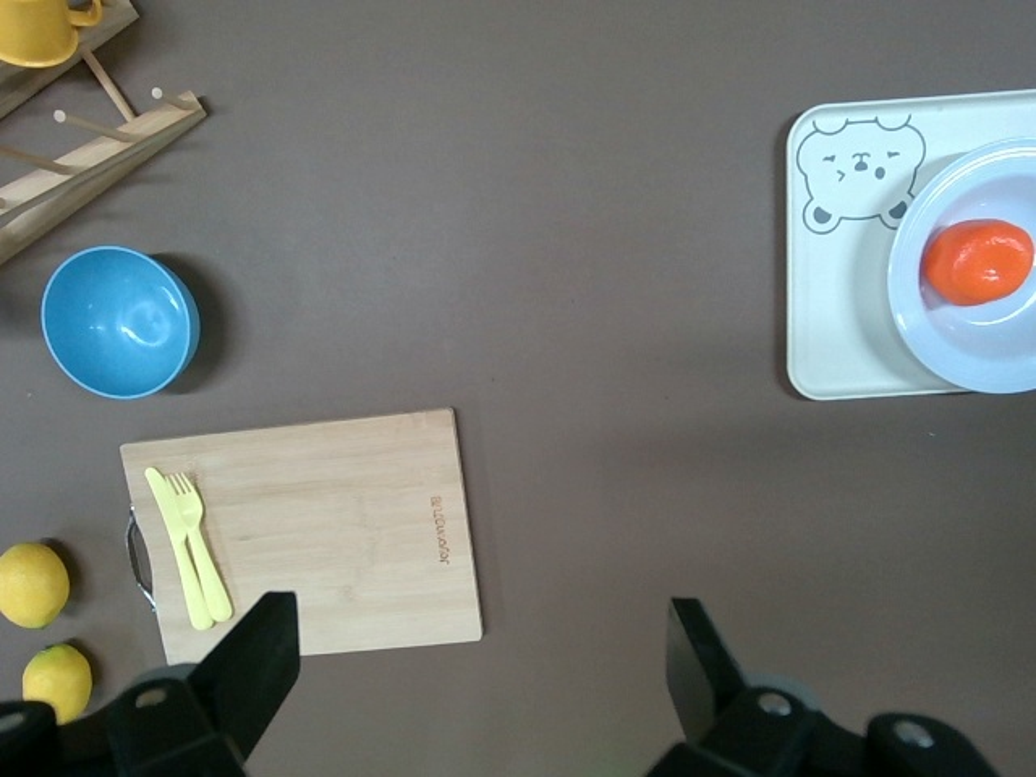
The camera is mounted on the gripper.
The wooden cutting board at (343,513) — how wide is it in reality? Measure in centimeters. 32.2 centimeters
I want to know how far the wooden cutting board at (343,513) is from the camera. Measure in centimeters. 61.5 centimeters
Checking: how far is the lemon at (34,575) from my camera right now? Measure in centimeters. 60.3 centimeters
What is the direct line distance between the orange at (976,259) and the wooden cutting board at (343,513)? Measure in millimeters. 611 millimeters
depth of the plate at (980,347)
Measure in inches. 23.3 inches
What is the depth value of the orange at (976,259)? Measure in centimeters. 52.5 centimeters
